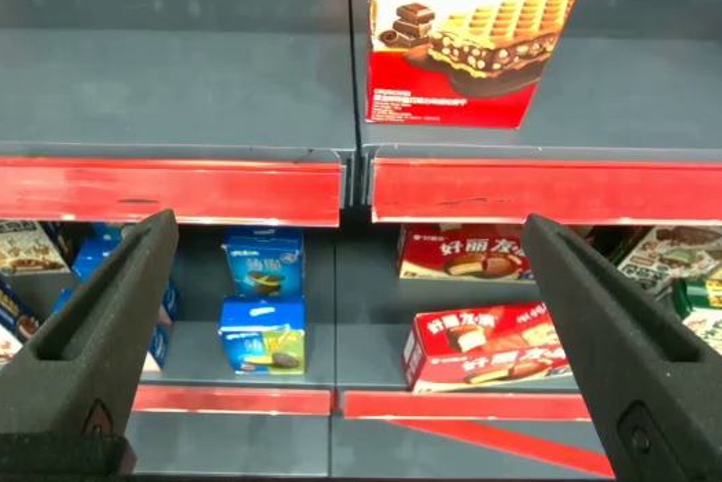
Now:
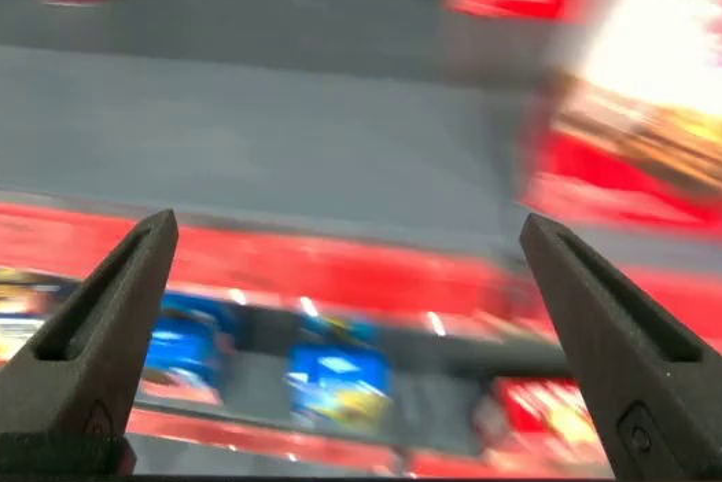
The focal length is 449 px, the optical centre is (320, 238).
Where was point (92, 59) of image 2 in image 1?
[13, 41]
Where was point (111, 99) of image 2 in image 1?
[32, 73]
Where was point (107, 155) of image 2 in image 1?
[28, 119]
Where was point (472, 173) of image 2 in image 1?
[353, 109]
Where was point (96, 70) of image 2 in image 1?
[17, 50]
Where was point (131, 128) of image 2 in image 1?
[50, 95]
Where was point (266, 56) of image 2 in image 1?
[176, 29]
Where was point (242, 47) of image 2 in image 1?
[153, 22]
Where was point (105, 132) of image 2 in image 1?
[26, 100]
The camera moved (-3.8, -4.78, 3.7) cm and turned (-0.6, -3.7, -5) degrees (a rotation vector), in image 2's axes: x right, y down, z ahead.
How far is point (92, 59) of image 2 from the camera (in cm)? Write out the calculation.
Same point in image 1: (13, 41)
Lens distortion: small
Corrected for the turn = (13, 41) rotated by (0.6, 3.7, 5) degrees = (70, 19)
Parallax in y = 19 - 59 = -40 px
Pixels from centre = 19 - 238 = -219 px
Depth = (focal length * move down - pixels from centre * move ahead) / parallax = (449 * (-4.78) - (-219) * 3.7) / (-40) = (-2146.22 - (-810.3)) / (-40) = -1335.92 / (-40) = 33.4 cm
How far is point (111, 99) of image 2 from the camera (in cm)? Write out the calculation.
Same point in image 1: (32, 73)
Lens distortion: small
Corrected for the turn = (32, 73) rotated by (0.6, 3.7, 5) degrees = (85, 51)
Parallax in y = 51 - 99 = -48 px
Pixels from centre = 51 - 238 = -187 px
Depth = (focal length * move down - pixels from centre * move ahead) / parallax = (449 * (-4.78) - (-187) * 3.7) / (-48) = (-2146.22 - (-691.9)) / (-48) = -1454.32 / (-48) = 30.3 cm
